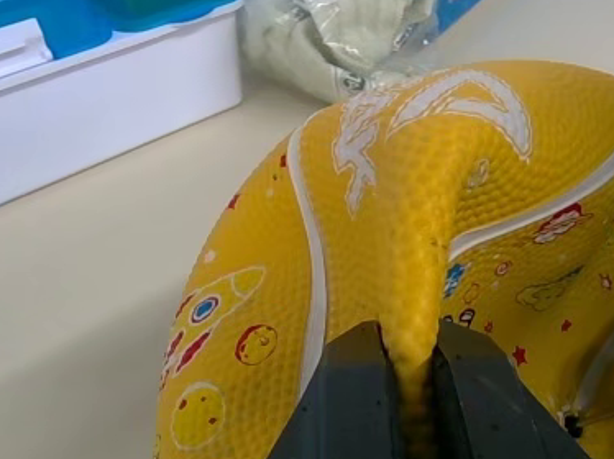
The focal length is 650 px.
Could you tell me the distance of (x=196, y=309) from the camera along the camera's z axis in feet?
0.47

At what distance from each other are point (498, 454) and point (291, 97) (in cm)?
36.0

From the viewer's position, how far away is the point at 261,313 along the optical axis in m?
0.12

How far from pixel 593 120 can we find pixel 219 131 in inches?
10.98

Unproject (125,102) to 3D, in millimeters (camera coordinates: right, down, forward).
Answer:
(-96, -67, 354)

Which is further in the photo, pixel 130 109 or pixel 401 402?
pixel 130 109

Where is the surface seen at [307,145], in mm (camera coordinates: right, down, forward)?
(0, -17, 136)

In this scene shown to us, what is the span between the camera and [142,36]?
0.34 m

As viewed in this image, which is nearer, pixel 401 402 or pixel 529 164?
pixel 401 402

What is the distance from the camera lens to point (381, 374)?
7.2cm

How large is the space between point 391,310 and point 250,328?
0.05 metres

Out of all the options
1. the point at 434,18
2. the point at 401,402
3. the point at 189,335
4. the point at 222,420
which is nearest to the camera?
the point at 401,402

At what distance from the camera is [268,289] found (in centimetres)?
12.8

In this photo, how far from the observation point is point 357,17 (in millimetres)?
359

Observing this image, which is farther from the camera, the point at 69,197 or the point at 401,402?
the point at 69,197

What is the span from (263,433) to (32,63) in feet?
0.88

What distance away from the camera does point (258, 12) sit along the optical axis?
0.37 metres

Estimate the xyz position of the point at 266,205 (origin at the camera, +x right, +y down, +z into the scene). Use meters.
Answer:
(-0.009, -0.005, 0.141)

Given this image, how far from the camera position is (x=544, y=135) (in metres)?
0.12

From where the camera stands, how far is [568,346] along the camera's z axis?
17.1cm

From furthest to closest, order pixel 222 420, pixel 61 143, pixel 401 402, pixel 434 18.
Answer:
pixel 434 18
pixel 61 143
pixel 222 420
pixel 401 402

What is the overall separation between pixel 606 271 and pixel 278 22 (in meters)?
0.26

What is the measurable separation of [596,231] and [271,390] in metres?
0.09
